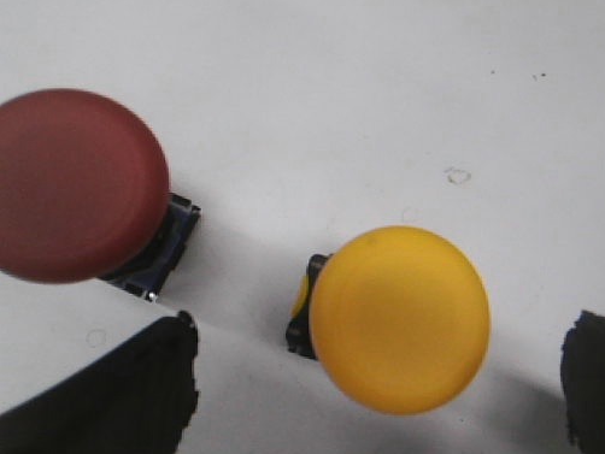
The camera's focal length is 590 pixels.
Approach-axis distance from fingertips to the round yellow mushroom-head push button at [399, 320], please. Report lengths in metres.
0.011
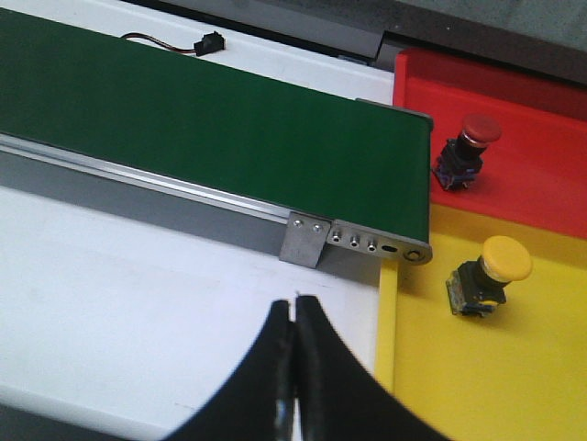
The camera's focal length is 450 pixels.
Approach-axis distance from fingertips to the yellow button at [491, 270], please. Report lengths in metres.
0.199
